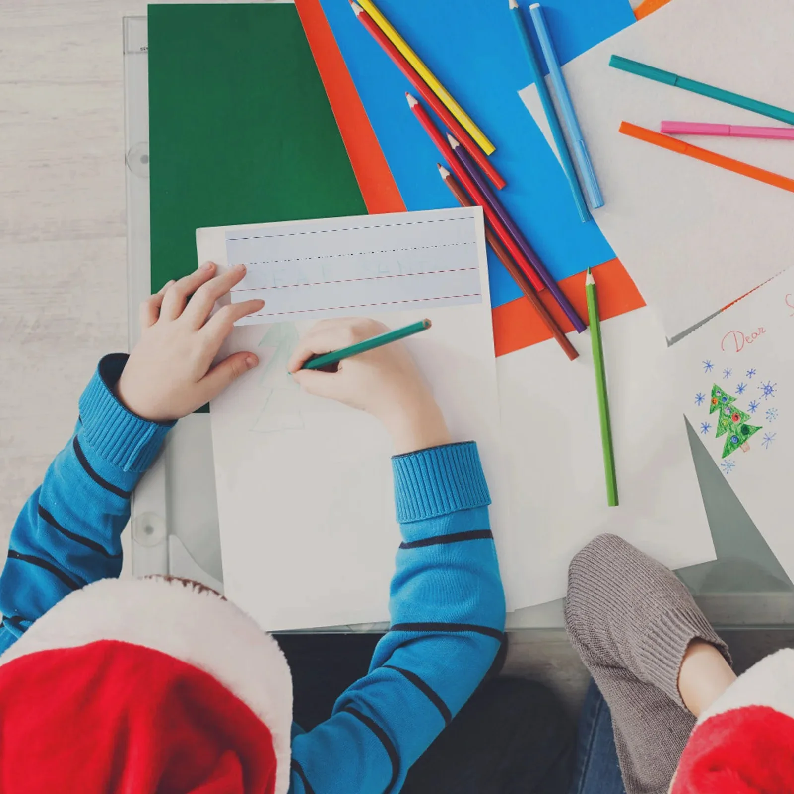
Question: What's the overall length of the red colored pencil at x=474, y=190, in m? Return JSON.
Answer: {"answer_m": 0.174}

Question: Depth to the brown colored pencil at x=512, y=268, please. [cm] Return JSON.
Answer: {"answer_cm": 77.7}

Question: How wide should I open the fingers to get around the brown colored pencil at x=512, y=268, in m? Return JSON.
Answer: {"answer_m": 0.008}

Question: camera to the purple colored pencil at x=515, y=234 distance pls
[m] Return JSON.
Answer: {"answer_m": 0.776}

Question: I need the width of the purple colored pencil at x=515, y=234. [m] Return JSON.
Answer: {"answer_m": 0.007}

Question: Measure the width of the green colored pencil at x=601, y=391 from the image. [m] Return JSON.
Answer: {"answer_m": 0.007}

